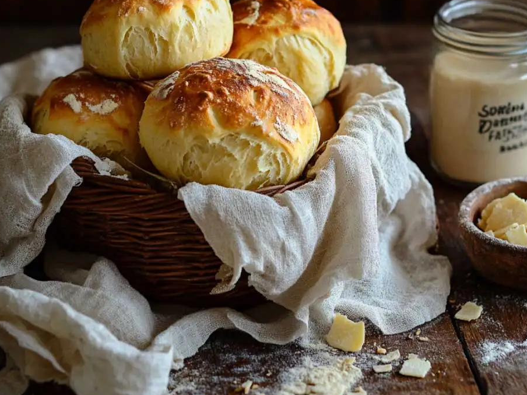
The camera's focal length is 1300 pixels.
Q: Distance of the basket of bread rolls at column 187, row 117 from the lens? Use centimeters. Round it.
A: 72
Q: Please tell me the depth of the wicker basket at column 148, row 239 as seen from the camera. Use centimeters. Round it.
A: 75
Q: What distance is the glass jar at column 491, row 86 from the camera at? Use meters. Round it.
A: 0.89
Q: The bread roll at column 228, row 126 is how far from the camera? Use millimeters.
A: 722
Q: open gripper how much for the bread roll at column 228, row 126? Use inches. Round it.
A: 4
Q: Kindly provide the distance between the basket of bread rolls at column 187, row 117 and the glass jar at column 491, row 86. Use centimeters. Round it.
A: 25
